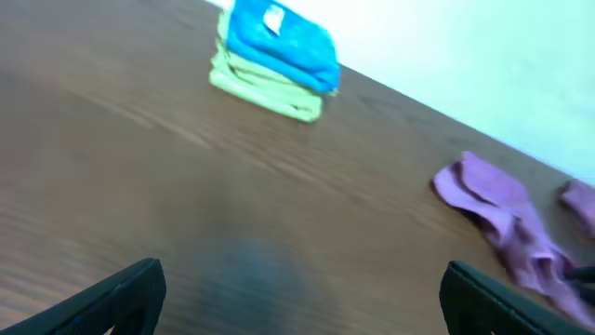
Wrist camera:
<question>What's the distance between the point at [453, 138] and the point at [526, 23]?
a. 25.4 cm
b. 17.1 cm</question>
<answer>a.</answer>
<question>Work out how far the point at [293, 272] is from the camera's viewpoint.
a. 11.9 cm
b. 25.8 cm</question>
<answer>b.</answer>
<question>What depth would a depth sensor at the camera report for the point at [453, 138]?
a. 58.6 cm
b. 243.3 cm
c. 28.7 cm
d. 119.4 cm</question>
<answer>a.</answer>
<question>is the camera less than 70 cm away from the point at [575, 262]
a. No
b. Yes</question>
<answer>b.</answer>
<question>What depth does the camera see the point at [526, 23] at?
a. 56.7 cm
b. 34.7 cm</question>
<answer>a.</answer>
